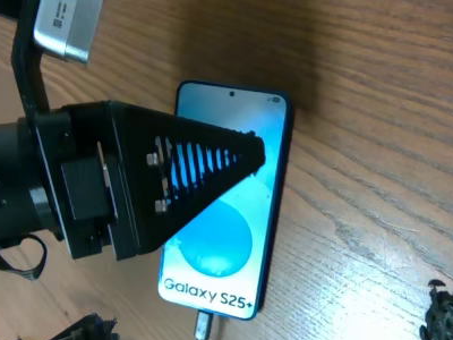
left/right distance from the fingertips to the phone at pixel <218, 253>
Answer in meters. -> The left/right gap between the gripper fingers and the phone at pixel <218, 253> measures 0.026 meters to the left.
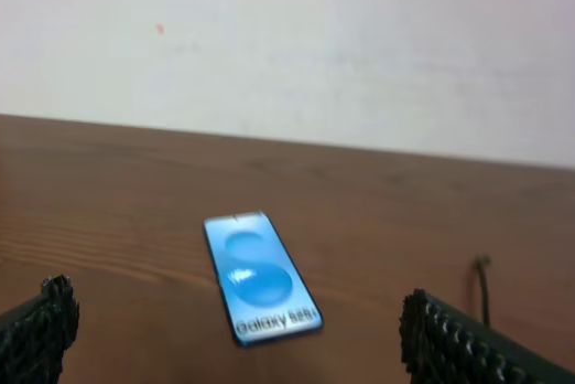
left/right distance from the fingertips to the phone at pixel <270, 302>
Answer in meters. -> The left/right gap between the gripper fingers and the phone at pixel <270, 302> measures 0.026 meters to the right.
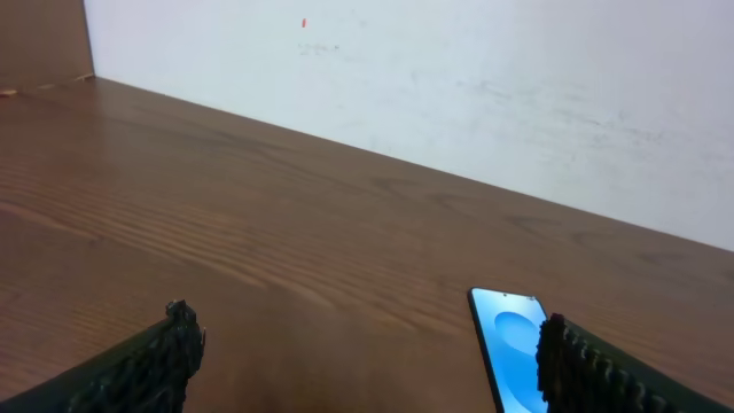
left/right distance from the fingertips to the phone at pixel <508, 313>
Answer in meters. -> The left/right gap between the gripper fingers and the phone at pixel <508, 313> measures 0.131 meters to the right.
